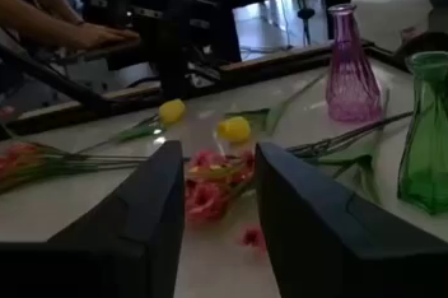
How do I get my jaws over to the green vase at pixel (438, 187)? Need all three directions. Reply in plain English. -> The gripper-frame move from the fingertips to the green vase is 8.0 in to the right, 5.6 in down and 7.7 in forward.
